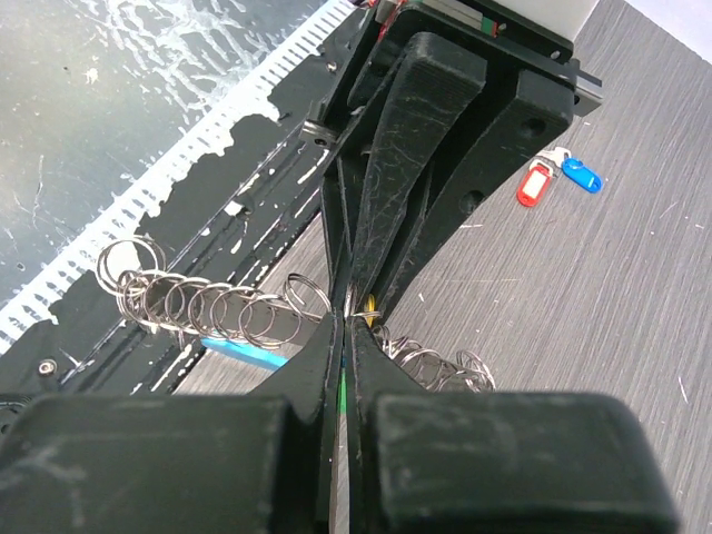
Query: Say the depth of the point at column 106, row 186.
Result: Depth: 35 centimeters.
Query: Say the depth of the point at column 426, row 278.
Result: Depth: 39 centimeters.
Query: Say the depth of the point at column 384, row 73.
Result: Depth: 14 centimeters.
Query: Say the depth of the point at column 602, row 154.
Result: Depth: 48 centimeters.
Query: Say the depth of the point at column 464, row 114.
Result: Depth: 15 centimeters.
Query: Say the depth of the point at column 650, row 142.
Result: Depth: 50 centimeters.
